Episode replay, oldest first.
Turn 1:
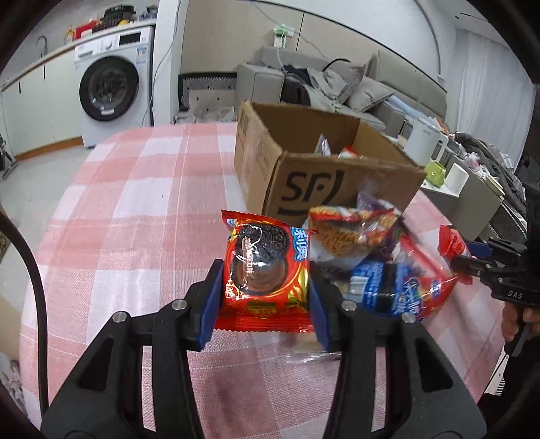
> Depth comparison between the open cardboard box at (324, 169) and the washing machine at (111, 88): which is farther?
washing machine
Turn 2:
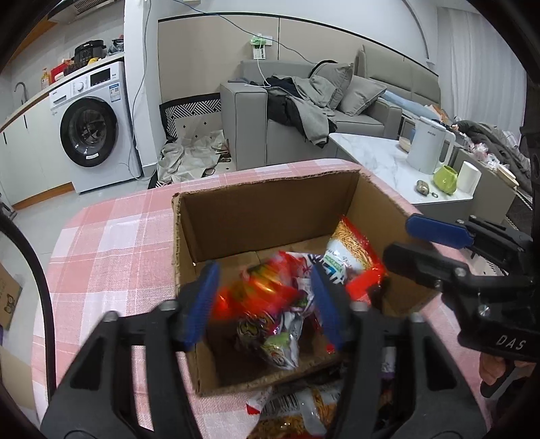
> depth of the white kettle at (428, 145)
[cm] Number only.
83.4
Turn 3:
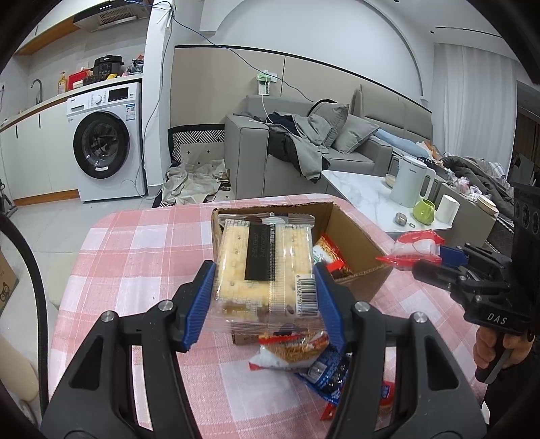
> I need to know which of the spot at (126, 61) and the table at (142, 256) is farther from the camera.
spot at (126, 61)
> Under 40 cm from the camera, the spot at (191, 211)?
No
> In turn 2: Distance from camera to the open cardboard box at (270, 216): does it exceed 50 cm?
No
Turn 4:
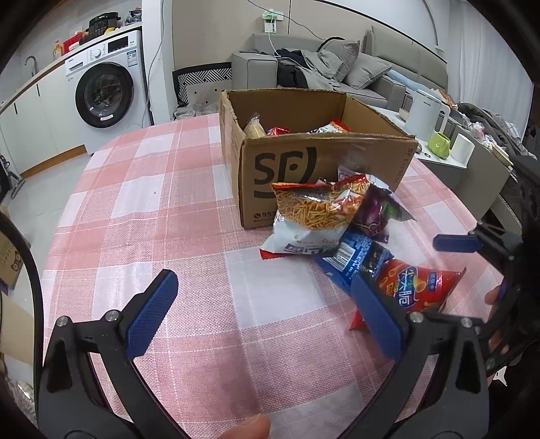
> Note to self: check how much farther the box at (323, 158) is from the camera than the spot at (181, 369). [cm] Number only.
6.9
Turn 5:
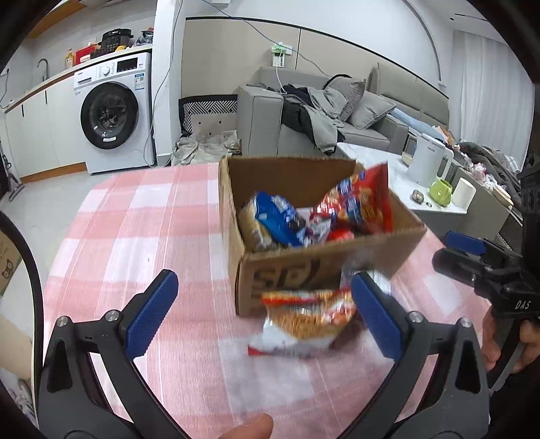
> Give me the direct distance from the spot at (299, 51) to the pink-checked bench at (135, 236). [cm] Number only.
289.8
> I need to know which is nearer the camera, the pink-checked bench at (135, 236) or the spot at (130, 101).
pink-checked bench at (135, 236)
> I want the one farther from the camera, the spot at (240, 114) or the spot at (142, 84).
spot at (240, 114)
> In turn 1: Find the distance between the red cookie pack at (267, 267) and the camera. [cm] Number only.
11.1
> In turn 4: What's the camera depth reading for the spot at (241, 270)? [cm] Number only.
23.1
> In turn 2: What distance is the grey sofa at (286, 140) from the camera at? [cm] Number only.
162.6
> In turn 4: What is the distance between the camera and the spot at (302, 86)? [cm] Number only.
151.6
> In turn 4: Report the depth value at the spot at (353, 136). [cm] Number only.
20.0
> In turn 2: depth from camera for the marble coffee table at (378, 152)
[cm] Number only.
106.8
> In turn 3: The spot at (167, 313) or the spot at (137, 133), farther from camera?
spot at (137, 133)
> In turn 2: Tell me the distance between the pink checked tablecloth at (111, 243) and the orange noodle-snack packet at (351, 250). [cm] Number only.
41.1
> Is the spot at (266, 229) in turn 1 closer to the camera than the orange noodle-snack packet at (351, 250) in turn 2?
Yes
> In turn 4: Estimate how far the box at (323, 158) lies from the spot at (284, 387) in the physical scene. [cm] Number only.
23.3
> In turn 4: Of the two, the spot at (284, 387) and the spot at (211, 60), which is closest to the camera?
spot at (284, 387)
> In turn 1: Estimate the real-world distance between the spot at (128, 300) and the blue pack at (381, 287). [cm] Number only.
25.7
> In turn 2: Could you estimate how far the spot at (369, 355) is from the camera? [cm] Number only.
4.7
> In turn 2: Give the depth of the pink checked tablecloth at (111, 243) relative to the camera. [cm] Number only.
32.2
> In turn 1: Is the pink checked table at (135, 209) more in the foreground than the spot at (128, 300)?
No
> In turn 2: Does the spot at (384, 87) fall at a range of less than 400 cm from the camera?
Yes
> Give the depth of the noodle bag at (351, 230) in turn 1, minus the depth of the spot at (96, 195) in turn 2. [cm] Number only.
-123.8
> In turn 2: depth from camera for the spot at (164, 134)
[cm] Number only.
206.1
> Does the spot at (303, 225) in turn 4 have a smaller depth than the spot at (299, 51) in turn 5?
Yes
